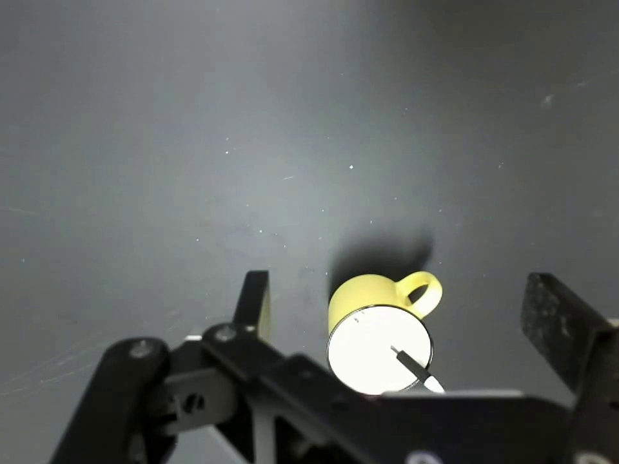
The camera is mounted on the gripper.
between the pen @ (411, 365) and the point at (589, 292) which is further from camera
The point at (589, 292).
What's the as-the-crow-flies distance from the pen @ (411, 365) to the yellow cup @ (366, 294)?
7.6 cm.
Which is nearer to the camera, would you say: the point at (445, 404) or the point at (403, 79)?
The point at (445, 404).
Which is the closer of the two, the point at (387, 109) or the point at (118, 415)?
The point at (118, 415).
Determine the distance from the point at (7, 252) to the point at (403, 79).
43.0 cm.
How far back from the lens is the yellow cup @ (366, 294)?
43.8 cm.
